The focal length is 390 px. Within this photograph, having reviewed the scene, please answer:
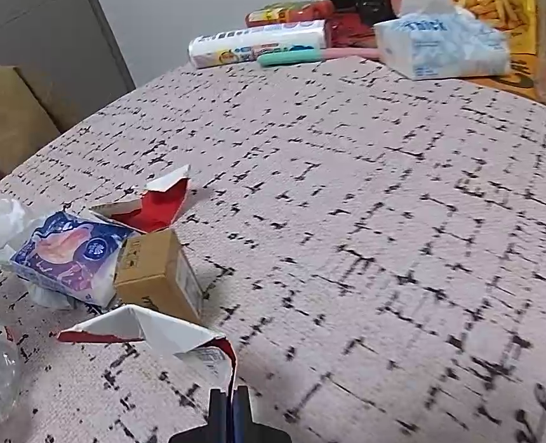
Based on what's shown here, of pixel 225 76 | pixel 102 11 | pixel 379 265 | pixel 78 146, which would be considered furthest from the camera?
pixel 102 11

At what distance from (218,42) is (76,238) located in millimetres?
400

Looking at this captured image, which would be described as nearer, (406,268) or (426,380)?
(426,380)

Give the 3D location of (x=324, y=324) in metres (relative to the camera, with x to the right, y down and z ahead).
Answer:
(0.024, 0.046, 0.172)

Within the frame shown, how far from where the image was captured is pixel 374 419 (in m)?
0.132

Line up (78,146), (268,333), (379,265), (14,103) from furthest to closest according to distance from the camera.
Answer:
1. (14,103)
2. (78,146)
3. (379,265)
4. (268,333)

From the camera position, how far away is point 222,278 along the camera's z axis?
20.6cm

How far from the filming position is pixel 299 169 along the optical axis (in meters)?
0.276

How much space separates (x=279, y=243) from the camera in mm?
220

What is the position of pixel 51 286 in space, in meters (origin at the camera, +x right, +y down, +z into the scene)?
(-0.131, 0.035, 0.202)

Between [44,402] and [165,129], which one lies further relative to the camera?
[165,129]

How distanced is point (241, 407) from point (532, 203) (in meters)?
0.220

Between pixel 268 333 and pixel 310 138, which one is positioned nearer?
pixel 268 333

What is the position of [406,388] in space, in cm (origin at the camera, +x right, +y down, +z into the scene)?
(5.6, 6.4, 14.0)

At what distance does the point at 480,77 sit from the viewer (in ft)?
1.248

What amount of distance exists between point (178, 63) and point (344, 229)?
57.79 inches

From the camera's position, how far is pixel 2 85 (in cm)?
58.5

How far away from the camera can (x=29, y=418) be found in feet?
0.502

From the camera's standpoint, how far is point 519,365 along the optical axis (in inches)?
5.35

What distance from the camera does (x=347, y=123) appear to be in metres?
0.320

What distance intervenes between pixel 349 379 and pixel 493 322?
0.244 ft

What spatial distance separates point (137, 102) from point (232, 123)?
21.7 cm

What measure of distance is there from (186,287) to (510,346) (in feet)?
0.491
